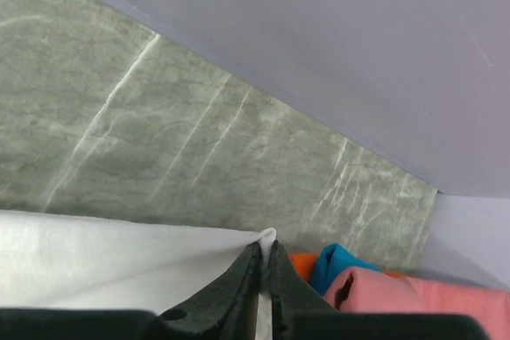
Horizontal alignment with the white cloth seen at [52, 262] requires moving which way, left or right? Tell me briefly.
Hmm, left.

